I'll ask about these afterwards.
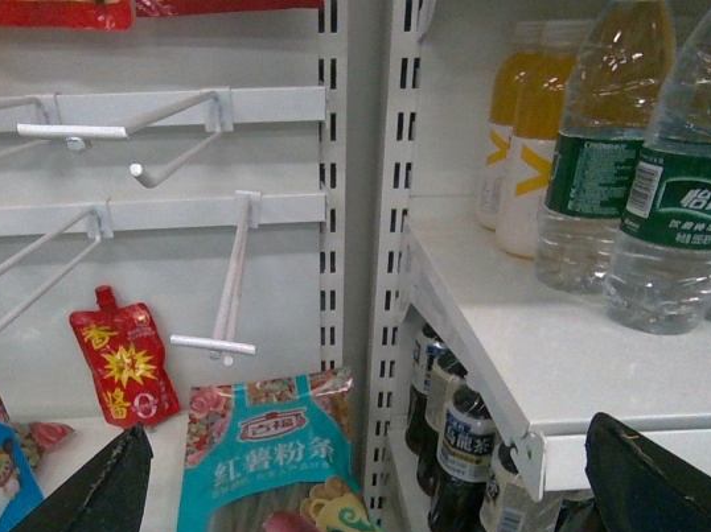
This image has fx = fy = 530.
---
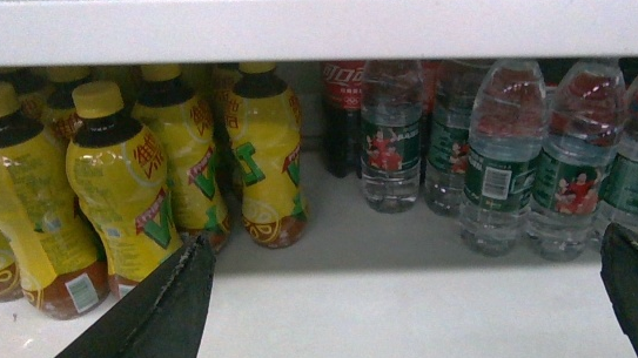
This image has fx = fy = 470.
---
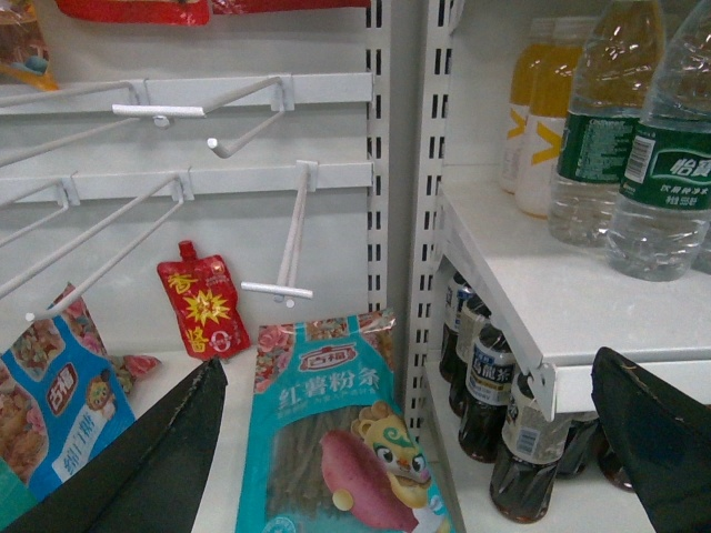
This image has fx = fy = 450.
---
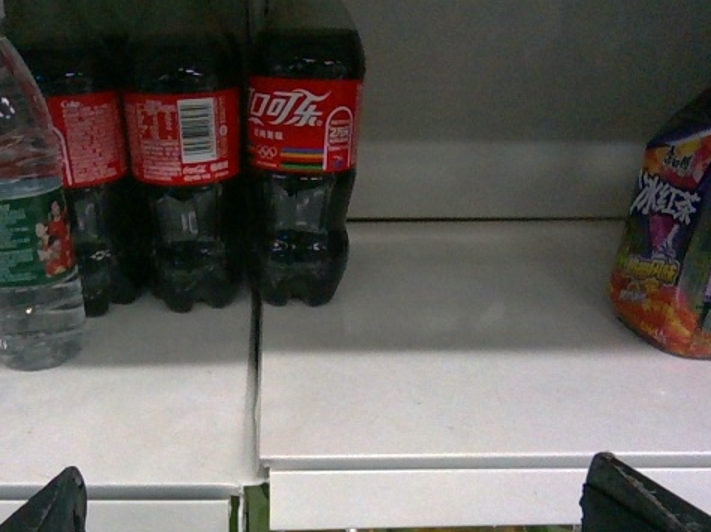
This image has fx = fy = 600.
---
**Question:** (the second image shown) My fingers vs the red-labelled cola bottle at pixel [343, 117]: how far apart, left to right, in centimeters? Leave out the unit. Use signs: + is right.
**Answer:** -2.7

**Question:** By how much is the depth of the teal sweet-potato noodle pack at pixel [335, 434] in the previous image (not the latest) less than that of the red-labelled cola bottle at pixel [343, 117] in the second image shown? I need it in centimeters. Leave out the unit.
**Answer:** 7.2

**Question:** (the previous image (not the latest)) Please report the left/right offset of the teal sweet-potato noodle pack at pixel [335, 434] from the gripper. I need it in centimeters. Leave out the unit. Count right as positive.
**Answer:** -3.9

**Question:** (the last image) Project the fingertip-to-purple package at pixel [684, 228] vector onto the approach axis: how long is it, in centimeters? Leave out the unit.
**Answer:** 27.6

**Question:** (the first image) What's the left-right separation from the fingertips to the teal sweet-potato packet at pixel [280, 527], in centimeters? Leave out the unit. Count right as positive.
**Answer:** -3.8

